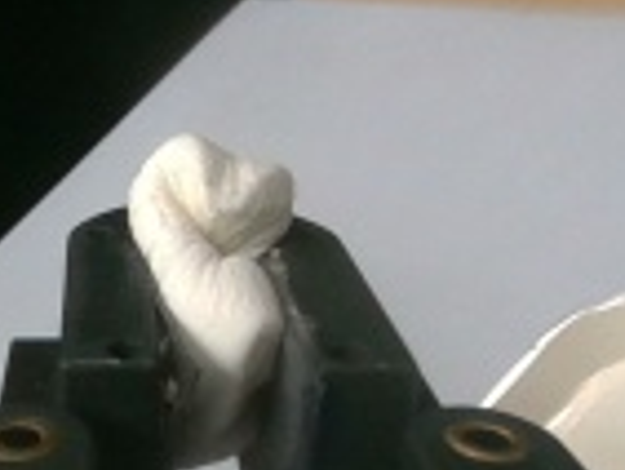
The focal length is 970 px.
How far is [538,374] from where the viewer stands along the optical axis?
0.294m

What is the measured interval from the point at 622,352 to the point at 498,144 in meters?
0.120

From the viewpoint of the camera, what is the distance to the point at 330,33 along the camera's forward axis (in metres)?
0.517

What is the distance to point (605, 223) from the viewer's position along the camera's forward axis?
34.4 centimetres

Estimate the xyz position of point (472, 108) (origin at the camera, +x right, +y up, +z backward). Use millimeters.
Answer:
(62, 52, -420)

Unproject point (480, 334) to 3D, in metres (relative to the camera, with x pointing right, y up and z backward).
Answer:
(0.052, -0.032, -0.332)

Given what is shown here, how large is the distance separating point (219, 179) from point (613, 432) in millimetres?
208

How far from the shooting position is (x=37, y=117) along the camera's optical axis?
1.082m

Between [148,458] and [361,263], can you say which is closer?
[148,458]

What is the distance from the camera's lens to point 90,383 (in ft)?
0.261

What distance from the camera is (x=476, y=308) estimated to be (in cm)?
34.2

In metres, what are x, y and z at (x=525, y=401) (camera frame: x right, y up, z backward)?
(0.058, -0.047, -0.292)

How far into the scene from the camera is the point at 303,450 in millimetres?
85

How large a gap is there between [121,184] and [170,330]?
1.396 ft

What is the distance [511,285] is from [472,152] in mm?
76

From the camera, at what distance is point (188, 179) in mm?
108

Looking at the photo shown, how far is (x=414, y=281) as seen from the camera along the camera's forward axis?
14.28 inches

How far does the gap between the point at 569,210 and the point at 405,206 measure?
0.209 ft

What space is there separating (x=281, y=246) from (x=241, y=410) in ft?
0.072
